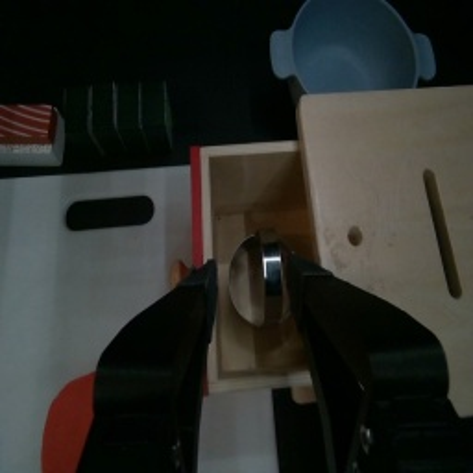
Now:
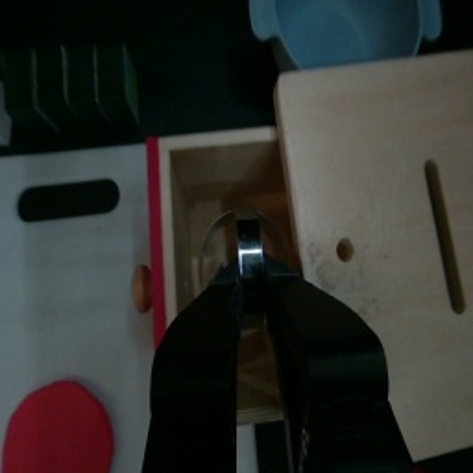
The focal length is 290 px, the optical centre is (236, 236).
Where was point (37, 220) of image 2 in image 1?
[82, 229]
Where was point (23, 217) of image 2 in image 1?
[69, 226]
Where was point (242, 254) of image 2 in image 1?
moved
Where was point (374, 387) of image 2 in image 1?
on the gripper
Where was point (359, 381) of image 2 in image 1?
on the gripper
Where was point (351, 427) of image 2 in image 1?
on the gripper
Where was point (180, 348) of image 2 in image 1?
on the gripper
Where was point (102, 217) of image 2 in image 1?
[138, 228]
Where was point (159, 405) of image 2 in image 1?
on the gripper
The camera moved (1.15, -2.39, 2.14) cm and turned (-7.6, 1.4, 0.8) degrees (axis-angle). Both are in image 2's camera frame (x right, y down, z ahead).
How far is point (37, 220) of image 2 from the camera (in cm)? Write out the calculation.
In image 1: (82, 229)
Lens distortion: small
Corrected for the turn = (82, 229) rotated by (7.6, -1.4, -0.8) degrees = (71, 192)
Parallax in x = 71 - 37 = 34 px
Pixels from centre = 71 - 236 = -165 px
Depth = (focal length × move right - pixels from centre × move ahead) / parallax = (290 × 1.15 - (-165) × 2.14) / 34 = (333.5 - (-353.1)) / 34 = 686.6 / 34 = 20.2 cm
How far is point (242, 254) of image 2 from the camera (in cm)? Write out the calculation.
In image 1: it moved, so can't triangulate
Depth by eye ≈ 12.3 cm
